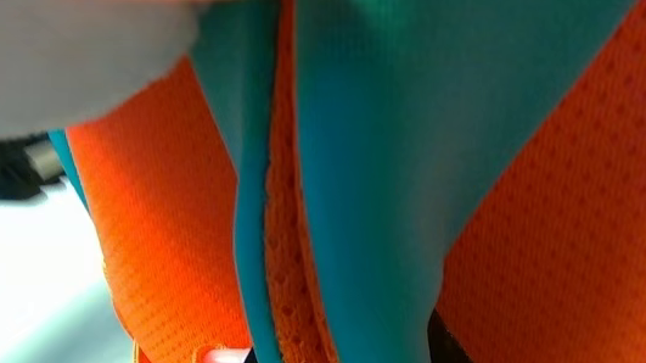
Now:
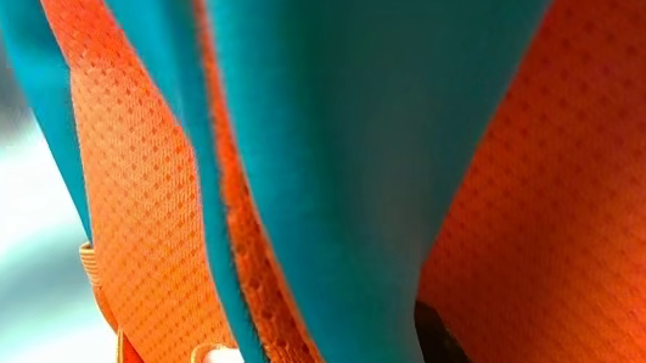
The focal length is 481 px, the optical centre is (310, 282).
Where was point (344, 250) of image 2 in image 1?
moved
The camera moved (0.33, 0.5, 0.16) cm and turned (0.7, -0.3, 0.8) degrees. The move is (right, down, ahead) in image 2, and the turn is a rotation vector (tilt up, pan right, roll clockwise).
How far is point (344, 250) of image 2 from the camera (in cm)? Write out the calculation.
In image 1: it moved, so can't triangulate
Depth: about 6.3 cm
